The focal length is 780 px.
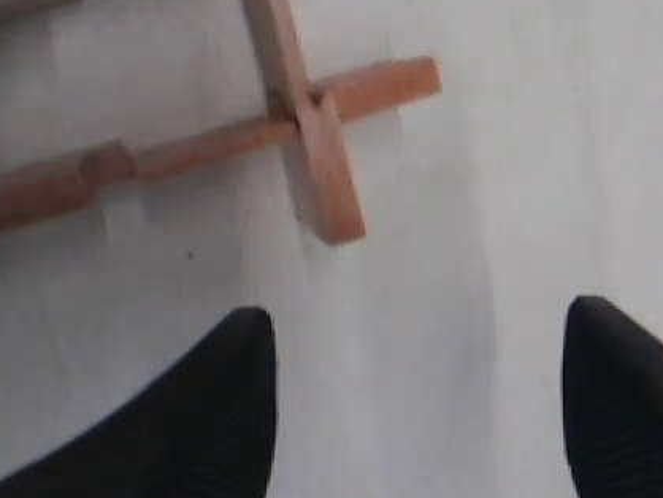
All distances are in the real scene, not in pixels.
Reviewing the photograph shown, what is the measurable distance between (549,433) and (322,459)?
0.053 m

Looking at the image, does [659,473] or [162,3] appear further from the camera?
[162,3]

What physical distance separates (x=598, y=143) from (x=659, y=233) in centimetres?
2.7

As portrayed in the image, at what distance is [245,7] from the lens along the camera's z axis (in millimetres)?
140

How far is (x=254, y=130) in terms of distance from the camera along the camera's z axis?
133 mm

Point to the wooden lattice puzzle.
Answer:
(272,7)

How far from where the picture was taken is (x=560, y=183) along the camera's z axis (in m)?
0.166

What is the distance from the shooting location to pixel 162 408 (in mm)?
88

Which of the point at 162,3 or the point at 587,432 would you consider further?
the point at 162,3

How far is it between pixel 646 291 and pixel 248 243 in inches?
3.67

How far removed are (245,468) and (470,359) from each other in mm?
75

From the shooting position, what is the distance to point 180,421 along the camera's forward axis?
0.085 metres

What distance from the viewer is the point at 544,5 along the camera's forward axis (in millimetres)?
156

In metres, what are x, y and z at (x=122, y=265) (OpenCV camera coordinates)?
(-0.037, 0.003, 0.144)

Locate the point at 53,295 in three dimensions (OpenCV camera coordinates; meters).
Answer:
(-0.048, 0.008, 0.142)

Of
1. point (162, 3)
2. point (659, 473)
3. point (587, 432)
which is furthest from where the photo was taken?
point (162, 3)

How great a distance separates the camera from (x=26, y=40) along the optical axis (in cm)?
13.2

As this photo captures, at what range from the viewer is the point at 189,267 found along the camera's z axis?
147mm
